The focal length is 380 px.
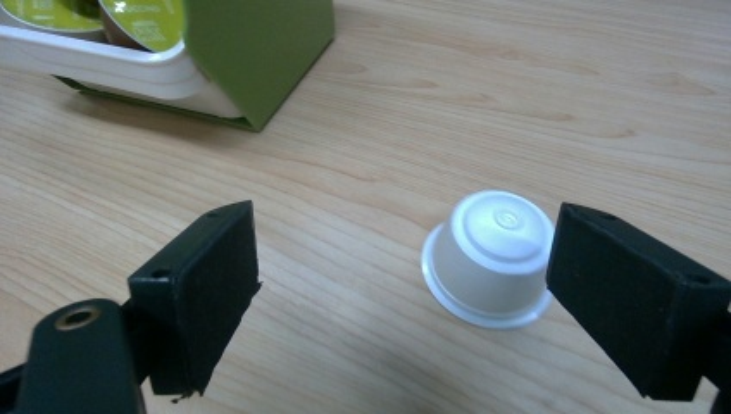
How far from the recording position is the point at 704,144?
204 millimetres

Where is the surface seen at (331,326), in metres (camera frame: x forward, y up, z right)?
(0.142, -0.046, -0.013)

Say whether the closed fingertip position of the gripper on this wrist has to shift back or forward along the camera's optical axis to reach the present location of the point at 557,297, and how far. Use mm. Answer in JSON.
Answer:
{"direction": "back", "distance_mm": 20}

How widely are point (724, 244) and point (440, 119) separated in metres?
0.144

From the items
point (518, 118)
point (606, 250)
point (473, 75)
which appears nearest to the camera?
point (606, 250)

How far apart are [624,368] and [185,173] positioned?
0.643 ft

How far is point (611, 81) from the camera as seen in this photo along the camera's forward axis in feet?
0.799

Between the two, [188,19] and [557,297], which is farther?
[188,19]

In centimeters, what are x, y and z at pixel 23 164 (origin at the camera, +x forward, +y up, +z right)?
(20.1, 2.3, -18.5)

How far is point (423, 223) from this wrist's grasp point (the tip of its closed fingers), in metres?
0.063

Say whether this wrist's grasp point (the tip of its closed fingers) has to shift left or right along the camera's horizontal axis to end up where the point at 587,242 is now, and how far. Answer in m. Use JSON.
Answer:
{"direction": "right", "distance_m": 0.040}

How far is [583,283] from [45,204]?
229 mm

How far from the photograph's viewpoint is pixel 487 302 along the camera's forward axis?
13.7 cm

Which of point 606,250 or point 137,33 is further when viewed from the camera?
point 137,33

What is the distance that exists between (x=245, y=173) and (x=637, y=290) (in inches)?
6.77

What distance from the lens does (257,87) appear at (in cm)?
20.4

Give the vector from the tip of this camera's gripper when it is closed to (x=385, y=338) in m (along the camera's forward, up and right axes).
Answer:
(0.027, -0.043, -0.001)

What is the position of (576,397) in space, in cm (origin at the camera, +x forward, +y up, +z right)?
(12.6, -6.5, 7.2)

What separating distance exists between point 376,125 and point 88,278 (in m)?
0.158

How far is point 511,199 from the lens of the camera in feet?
0.462

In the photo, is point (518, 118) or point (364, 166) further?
point (518, 118)

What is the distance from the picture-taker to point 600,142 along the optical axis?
207mm

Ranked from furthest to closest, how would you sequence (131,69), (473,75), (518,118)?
(473,75) → (518,118) → (131,69)

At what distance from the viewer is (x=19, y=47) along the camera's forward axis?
0.168m

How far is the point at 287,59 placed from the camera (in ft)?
0.720

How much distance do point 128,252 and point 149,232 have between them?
1.2cm

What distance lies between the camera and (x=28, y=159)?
0.669 ft
